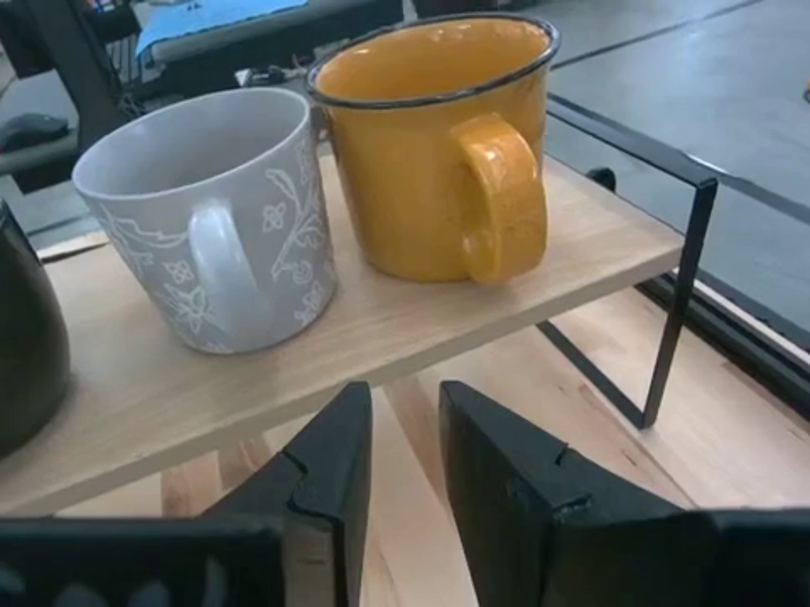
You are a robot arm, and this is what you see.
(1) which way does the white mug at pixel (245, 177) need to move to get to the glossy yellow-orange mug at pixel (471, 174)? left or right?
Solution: Right
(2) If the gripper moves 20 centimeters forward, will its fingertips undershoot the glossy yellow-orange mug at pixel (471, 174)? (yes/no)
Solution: No
